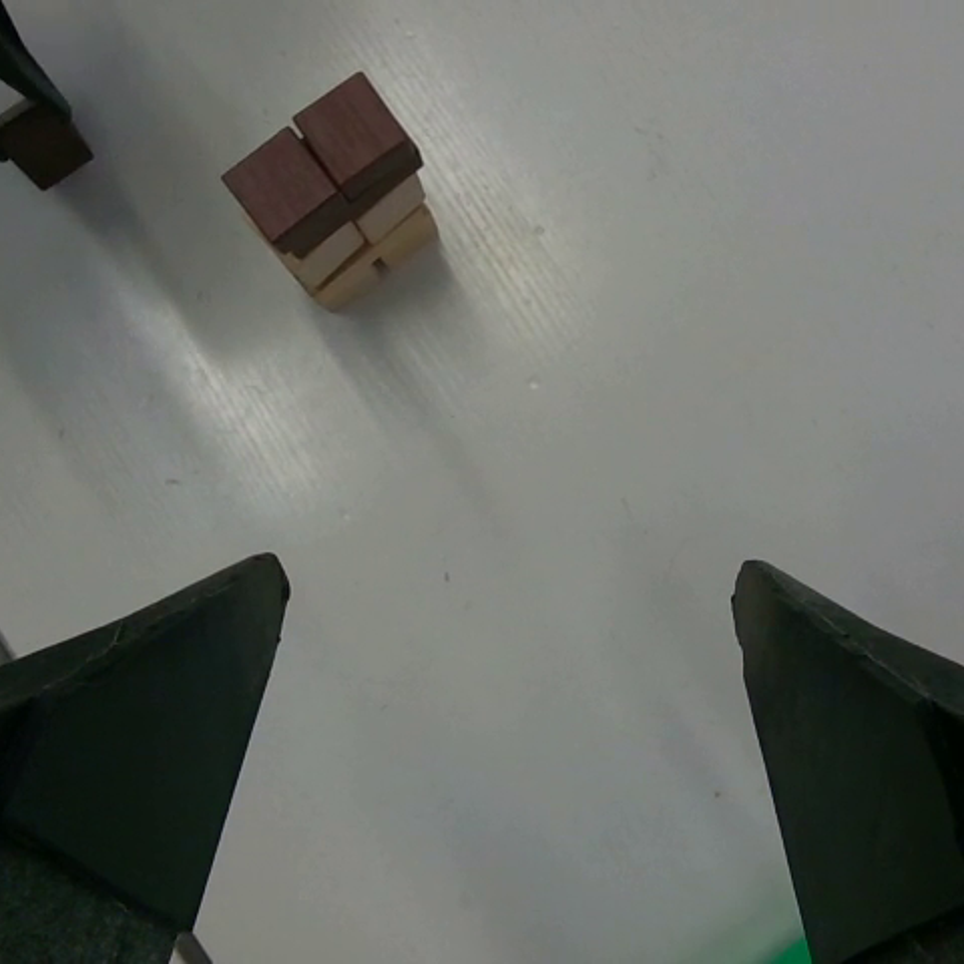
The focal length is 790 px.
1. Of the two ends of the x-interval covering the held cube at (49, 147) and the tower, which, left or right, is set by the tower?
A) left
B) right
B
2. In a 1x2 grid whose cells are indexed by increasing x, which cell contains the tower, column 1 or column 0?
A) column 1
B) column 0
B
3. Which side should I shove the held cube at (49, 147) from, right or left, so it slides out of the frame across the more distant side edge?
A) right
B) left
B
